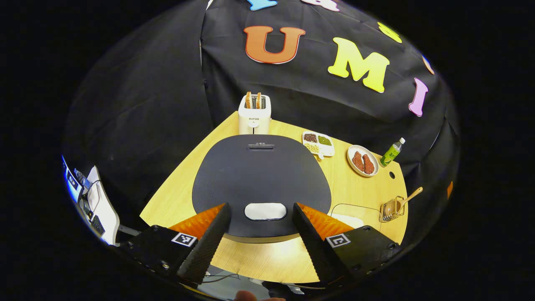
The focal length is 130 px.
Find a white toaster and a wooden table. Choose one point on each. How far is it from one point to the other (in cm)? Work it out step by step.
White toaster: at (254, 113), depth ≈ 42.3 cm
Wooden table: at (175, 200), depth ≈ 30.6 cm
Offset across the image ≈ 38.7 cm
Depth offset = 42.3 - 30.6 = 11.7 cm
Straight-line distance = sqrt(offset across the image^2 + depth offset^2) = sqrt(38.7^2 + 11.7^2) = 40.4 cm
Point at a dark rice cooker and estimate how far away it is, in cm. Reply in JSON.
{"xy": [259, 171], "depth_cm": 17.9}
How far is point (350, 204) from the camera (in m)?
0.347
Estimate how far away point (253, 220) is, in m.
0.129
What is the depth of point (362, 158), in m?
0.509
